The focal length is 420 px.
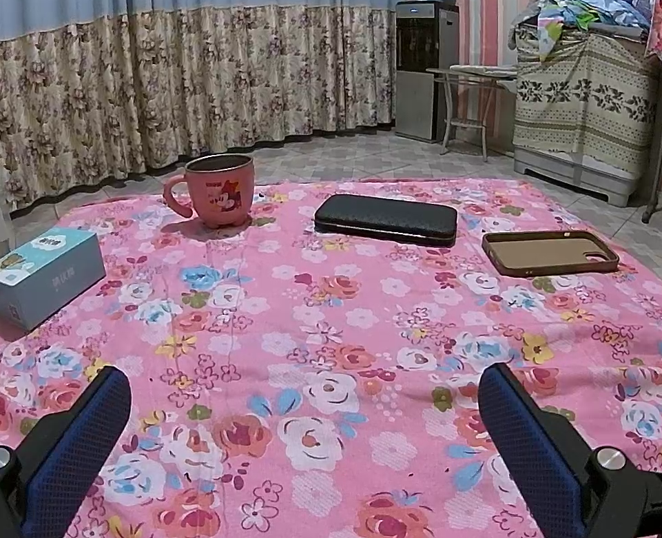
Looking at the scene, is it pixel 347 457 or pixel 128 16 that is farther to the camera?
pixel 128 16

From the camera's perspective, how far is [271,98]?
2.605 meters

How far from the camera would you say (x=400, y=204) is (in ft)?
1.603

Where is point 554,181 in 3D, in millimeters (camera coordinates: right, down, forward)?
(1284, -482, 2160)

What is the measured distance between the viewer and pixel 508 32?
238.1 cm

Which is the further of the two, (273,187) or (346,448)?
(273,187)

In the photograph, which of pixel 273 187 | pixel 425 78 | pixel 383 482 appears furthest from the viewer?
pixel 425 78

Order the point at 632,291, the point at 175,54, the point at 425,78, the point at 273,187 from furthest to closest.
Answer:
the point at 425,78 > the point at 175,54 > the point at 273,187 > the point at 632,291

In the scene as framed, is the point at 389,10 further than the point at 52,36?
Yes

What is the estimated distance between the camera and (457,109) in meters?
2.725

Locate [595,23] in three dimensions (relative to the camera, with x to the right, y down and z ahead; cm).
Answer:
(134.5, -118.9, 155.2)

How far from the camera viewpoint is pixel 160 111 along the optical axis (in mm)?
2149

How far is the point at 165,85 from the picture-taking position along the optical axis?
2116 mm

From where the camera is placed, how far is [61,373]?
0.839 feet

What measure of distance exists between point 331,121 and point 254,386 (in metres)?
2.911

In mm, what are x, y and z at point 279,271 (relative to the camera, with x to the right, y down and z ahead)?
(-47, 2, 386)

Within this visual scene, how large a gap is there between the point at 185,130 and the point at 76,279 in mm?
2265

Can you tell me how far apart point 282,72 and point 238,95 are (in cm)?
35.4

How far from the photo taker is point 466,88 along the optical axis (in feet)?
8.556

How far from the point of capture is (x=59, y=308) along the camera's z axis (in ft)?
1.064

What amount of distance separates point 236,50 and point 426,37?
4.325 feet

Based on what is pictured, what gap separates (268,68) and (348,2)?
0.801 meters

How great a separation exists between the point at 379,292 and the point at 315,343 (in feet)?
0.272
